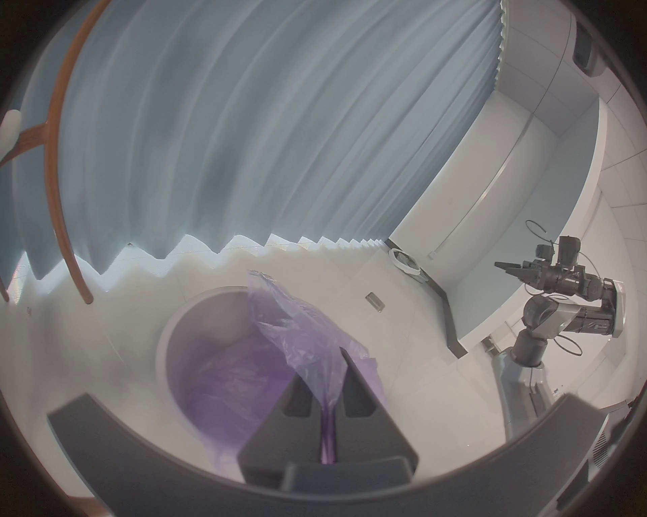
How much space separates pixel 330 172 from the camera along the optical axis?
692 mm

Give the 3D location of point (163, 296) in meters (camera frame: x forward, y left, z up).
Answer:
(0.351, 0.417, -0.099)

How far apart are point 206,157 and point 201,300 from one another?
0.383 metres

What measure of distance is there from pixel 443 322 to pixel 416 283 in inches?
19.08

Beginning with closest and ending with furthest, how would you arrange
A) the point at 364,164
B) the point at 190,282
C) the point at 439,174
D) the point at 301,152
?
the point at 190,282 → the point at 301,152 → the point at 364,164 → the point at 439,174

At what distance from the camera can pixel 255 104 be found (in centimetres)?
31.7

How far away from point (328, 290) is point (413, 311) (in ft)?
2.378

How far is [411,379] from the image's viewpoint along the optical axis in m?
0.599

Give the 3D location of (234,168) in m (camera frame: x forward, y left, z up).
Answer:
(0.390, 0.231, 0.234)

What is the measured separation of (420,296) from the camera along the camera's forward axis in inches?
55.02

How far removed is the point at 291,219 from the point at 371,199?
0.600m

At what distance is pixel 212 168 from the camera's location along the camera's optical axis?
0.389 metres

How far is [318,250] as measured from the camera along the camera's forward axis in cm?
104.3

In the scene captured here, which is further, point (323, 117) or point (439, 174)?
point (439, 174)

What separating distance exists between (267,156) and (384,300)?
3.160ft

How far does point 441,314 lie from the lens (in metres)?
1.382

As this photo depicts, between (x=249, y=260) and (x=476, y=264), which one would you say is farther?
(x=476, y=264)

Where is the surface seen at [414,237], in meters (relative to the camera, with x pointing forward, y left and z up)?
(1.949, -1.106, 0.254)

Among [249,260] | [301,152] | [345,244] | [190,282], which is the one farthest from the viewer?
[345,244]

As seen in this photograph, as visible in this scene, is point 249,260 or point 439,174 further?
point 439,174

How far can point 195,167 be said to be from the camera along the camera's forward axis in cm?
34.2

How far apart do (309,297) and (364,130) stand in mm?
726

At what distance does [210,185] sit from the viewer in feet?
1.358
